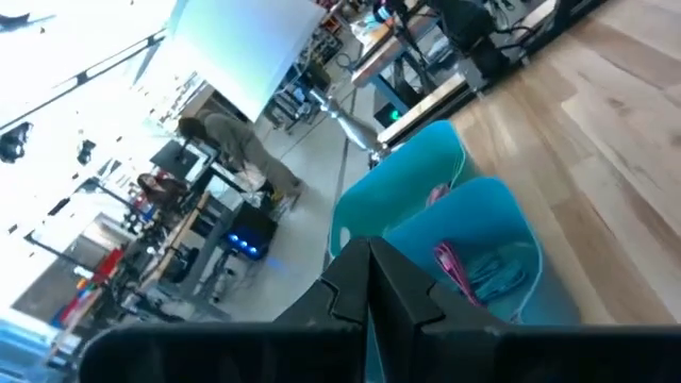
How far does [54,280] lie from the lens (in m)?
3.720

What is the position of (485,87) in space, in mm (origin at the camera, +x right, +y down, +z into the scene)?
(332, -249, 797)

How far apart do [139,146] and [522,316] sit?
503.2cm

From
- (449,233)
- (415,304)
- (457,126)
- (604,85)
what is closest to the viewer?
(415,304)

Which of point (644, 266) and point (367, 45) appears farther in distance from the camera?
point (367, 45)

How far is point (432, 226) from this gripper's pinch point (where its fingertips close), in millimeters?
394

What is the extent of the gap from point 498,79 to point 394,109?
1743 mm

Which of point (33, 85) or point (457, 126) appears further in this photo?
point (33, 85)

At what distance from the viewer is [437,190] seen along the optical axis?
61.0cm

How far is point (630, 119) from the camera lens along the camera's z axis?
0.475 m

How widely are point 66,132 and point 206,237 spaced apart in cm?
217.0

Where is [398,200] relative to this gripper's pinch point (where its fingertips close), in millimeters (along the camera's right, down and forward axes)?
(104, -7, 596)

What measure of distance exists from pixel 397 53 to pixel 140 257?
3279 mm

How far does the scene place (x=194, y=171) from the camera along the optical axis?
4246mm

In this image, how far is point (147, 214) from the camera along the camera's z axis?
395.7 cm

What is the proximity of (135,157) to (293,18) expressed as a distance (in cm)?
457.3

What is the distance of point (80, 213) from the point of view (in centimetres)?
395.3

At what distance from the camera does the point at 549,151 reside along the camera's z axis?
0.551m

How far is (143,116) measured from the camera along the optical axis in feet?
14.810

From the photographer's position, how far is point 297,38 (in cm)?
58.8

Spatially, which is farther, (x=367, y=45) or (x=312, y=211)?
(x=312, y=211)

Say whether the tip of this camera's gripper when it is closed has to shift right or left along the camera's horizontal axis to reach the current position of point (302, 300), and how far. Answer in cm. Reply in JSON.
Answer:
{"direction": "left", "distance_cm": 1.8}

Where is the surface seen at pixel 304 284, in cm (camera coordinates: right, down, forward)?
(-31.2, 73.8, 283.1)

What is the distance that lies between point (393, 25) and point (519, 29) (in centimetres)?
123.6

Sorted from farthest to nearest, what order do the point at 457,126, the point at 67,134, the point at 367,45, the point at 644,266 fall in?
the point at 67,134 → the point at 367,45 → the point at 457,126 → the point at 644,266

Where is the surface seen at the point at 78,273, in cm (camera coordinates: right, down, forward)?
(-297.5, 89.1, 383.0)

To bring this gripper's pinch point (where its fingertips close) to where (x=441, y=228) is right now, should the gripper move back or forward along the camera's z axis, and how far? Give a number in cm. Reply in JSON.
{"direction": "forward", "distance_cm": 37.6}
